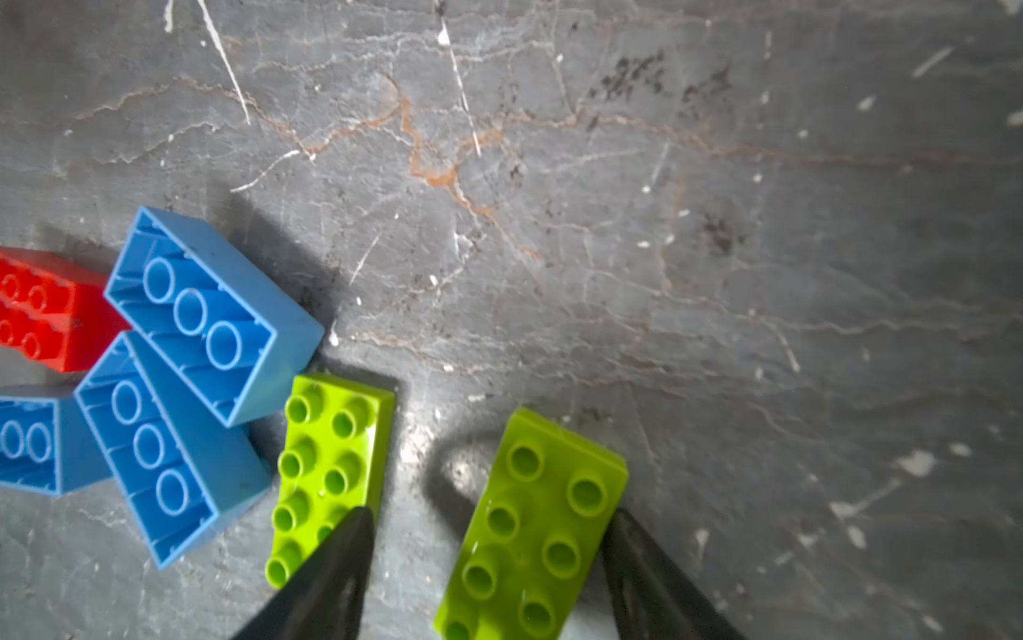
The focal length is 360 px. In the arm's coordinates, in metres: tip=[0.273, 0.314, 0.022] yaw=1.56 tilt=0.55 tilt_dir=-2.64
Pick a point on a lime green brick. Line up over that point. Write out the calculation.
Lime green brick: pixel (532, 532)
Spot straight below the gripper: (485, 524)
Gap right in the picture ~ 0.013 m
Gap up in the picture ~ 0.002 m
Picture right, in the arm's axes = (cos(yaw), sin(yaw)) = (cos(1.56), sin(1.56)) = (0.011, 1.000)
Picture up, in the arm's axes = (-sin(yaw), cos(yaw)) = (-1.000, 0.011)
Move = gap right * picture right + gap up * picture up = 0.013 * (0.011, 1.000) + 0.002 * (-1.000, 0.011) = (-0.002, 0.013) m
Goal = tip + move = (0.273, 0.314) + (-0.002, 0.013) = (0.271, 0.327) m
Distance to move = sqrt((-0.002)**2 + 0.013**2) = 0.013 m
Already lined up (within 0.02 m)? 0.013 < 0.02, so yes
